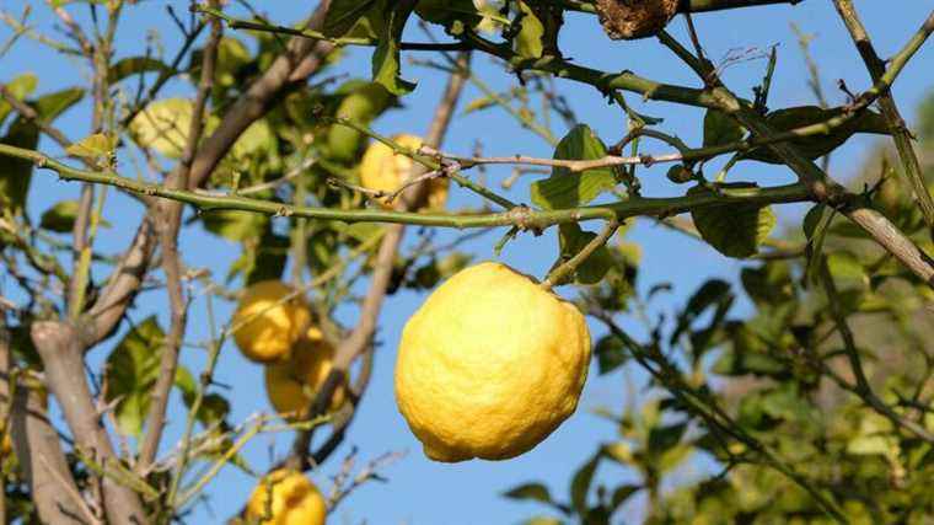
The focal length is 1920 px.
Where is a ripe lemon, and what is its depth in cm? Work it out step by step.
Position in the image: (489, 365)
Opposite edges: (420, 439), (553, 294)
Size in the image = √((553 - 420)² + (439 - 294)²) = 197 px
Physical size ≈ 8.0 cm
Depth = focal length × physical size / size in the image = 1920 × 8.0 / 197 = 78.0 cm
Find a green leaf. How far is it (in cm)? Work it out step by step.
Position in the image: (817, 140)
Opposite edges: (745, 155), (884, 119)
Size in the image = √((884 - 745)² + (155 - 119)²) = 144 px
Physical size ≈ 6.0 cm
Depth = focal length × physical size / size in the image = 1920 × 6.0 / 144 = 80.0 cm
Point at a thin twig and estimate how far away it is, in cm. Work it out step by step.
Position in the image: (580, 256)
Opposite edges: (543, 288), (618, 223)
Size in the image = √((618 - 543)² + (288 - 223)²) = 99 px
Physical size ≈ 4.1 cm
Depth = focal length × physical size / size in the image = 1920 × 4.1 / 99 = 79.5 cm
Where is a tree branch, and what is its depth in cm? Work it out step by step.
Position in the image: (377, 278)
Opposite edges: (300, 466), (466, 53)
Size in the image = √((466 - 300)² + (466 - 53)²) = 445 px
Physical size ≈ 33.4 cm
Depth = focal length × physical size / size in the image = 1920 × 33.4 / 445 = 144.1 cm
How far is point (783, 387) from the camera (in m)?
1.516
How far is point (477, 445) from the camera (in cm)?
78.5
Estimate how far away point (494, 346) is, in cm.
77.3
